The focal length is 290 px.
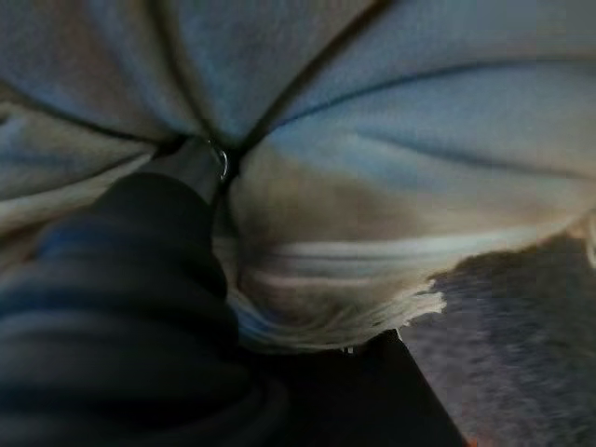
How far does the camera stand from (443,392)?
0.24 m

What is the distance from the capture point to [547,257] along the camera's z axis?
0.598ft

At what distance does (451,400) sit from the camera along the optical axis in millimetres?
238

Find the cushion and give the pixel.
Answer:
(420, 187)

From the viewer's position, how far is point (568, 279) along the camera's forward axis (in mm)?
180
